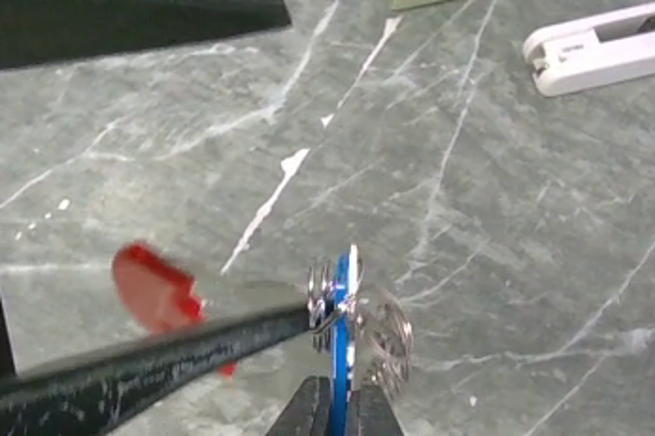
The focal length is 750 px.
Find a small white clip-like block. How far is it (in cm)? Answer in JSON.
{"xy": [621, 46], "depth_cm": 47.0}
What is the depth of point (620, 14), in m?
0.476
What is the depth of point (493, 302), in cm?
44.1
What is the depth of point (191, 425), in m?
0.403
